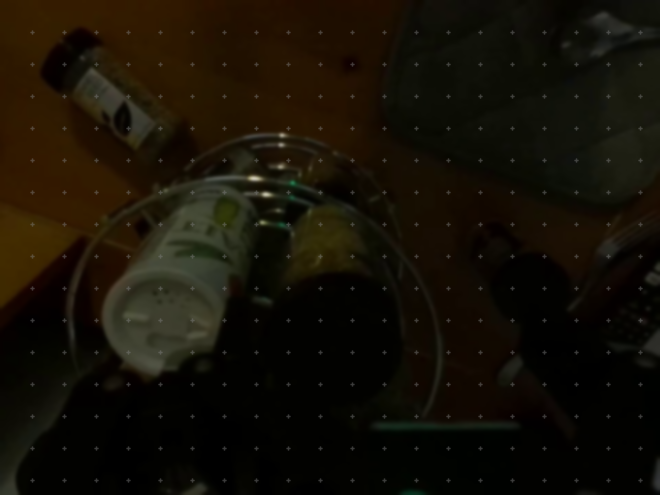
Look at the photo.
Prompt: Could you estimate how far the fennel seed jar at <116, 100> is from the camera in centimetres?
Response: Maybe 31.8 cm.

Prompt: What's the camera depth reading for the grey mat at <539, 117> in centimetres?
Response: The camera is 35.9 cm from the grey mat at <539, 117>.

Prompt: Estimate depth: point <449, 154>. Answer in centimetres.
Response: The camera is 37.2 cm from point <449, 154>.

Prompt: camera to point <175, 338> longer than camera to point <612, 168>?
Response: no

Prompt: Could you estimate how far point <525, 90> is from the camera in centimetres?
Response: Maybe 35.2 cm.

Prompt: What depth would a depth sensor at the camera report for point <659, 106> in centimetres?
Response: I'd say 35.7 cm.

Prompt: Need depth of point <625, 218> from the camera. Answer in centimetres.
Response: Estimated at 39.6 cm.

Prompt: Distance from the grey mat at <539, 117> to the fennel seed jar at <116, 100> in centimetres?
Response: Just about 28.5 cm.

